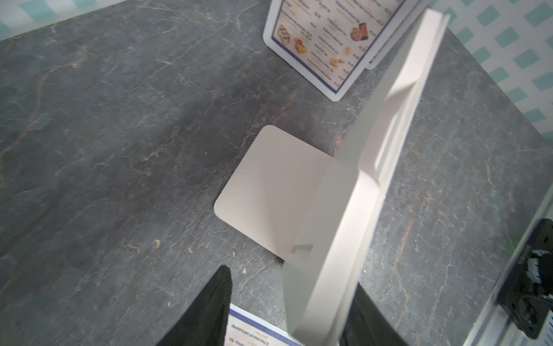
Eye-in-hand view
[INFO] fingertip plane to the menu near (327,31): 27.1 cm
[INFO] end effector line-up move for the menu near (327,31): right by 7.0 cm, up by 12.6 cm
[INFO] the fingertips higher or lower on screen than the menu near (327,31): lower
